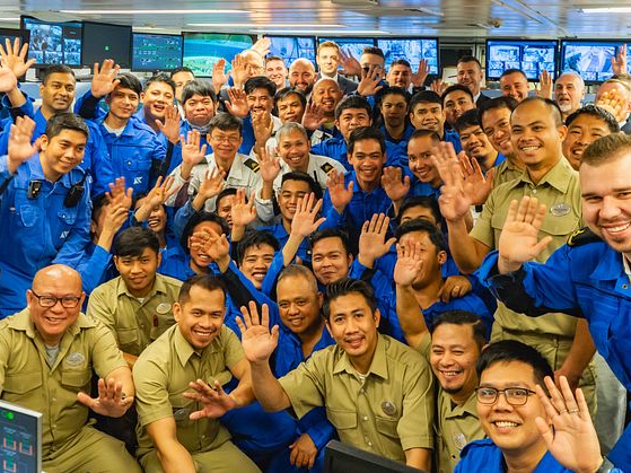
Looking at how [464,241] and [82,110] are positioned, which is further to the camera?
[82,110]

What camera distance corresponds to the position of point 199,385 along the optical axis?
2988 millimetres

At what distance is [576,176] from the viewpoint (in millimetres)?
3065

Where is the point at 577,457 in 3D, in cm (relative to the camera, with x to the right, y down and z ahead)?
(57, 48, 180)

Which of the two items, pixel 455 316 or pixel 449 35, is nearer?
pixel 455 316

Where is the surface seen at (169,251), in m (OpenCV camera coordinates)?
(-0.76, 0.08, 4.30)

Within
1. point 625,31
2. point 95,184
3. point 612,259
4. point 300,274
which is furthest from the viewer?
point 625,31

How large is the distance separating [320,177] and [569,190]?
1828 mm

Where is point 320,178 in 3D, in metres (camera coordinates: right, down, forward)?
(0.03, -0.32, 4.61)

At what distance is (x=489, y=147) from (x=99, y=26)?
4.50 meters

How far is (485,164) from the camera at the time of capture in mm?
4443

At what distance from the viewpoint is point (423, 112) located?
5077 millimetres

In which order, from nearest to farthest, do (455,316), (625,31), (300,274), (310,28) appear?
(455,316)
(300,274)
(625,31)
(310,28)

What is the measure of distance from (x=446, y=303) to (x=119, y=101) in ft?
8.53

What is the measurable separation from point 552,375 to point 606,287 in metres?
0.42

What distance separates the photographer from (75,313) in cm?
307

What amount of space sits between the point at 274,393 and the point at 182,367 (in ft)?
1.41

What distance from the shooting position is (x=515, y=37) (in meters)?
8.69

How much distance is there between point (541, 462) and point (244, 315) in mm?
1158

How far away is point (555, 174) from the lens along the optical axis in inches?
121

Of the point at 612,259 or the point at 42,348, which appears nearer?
the point at 612,259

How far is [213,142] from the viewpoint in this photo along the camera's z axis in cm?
471

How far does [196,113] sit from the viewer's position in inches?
216
